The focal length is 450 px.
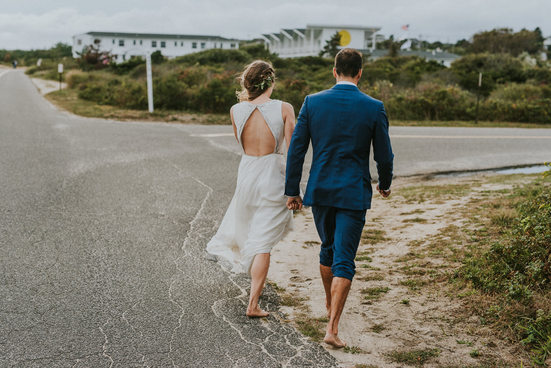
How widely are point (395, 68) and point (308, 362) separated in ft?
117

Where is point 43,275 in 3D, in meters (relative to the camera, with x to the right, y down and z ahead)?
(-2.13, 0.83, 4.14)

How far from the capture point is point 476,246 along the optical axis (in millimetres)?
4777

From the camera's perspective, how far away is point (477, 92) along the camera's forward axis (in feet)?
92.5

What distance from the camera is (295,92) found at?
19932 millimetres

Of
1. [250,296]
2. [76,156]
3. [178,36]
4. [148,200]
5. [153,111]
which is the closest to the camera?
[250,296]

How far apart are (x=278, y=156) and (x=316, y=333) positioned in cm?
139

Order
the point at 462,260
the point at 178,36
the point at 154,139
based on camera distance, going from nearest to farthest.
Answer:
the point at 462,260, the point at 154,139, the point at 178,36

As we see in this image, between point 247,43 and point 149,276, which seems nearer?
point 149,276

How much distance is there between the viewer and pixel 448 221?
592cm

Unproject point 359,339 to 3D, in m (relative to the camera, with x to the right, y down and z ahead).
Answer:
(0.61, 1.12, 3.23)

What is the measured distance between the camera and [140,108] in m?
19.6

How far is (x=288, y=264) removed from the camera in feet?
15.6

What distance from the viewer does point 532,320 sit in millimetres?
3166

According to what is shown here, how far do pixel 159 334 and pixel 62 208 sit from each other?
3725 mm

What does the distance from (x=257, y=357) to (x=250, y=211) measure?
120 centimetres

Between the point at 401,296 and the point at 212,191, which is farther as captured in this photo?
the point at 212,191

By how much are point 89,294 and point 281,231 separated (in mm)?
1714

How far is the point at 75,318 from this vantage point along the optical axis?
3362mm

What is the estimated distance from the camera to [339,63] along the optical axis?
3146 mm

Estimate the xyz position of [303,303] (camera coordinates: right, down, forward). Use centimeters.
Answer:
(24, 101, 381)

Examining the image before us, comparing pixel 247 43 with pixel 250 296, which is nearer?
pixel 250 296

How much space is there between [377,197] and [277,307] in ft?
14.5
